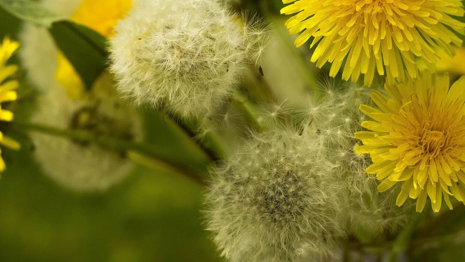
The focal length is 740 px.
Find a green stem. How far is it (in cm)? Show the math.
Pixel: (113, 145)
Edges: (12, 123), (205, 182)
Size in the image = sqrt((205 - 12)^2 + (182 - 123)^2) = 202 px
Real size: about 5.5 cm
Distance from the camera = focal length * real size / size in the image = 740 * 5.5 / 202 = 20.1 cm
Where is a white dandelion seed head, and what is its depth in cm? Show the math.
Pixel: (180, 50)
Edges: (111, 53), (249, 46)
Size in the image = sqrt((249 - 111)^2 + (53 - 46)^2) = 138 px
Real size: about 3.2 cm
Distance from the camera = focal length * real size / size in the image = 740 * 3.2 / 138 = 17.2 cm
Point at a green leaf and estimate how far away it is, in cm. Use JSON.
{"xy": [34, 13], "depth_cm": 19.6}
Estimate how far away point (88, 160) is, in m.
0.221
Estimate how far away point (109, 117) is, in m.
0.212
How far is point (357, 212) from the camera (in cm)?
17.1
